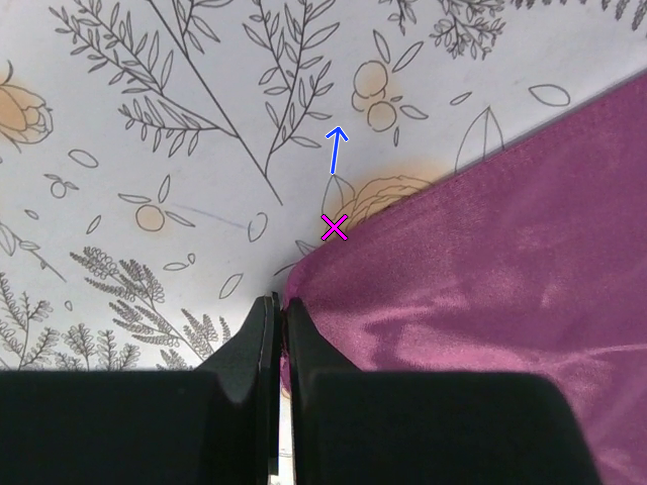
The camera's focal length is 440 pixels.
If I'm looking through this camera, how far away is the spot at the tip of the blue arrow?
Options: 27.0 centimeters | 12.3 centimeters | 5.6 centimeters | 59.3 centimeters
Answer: 12.3 centimeters
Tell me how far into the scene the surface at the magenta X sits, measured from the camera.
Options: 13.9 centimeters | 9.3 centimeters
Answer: 13.9 centimeters
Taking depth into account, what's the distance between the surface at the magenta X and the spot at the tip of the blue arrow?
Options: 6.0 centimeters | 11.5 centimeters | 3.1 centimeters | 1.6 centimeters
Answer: 3.1 centimeters
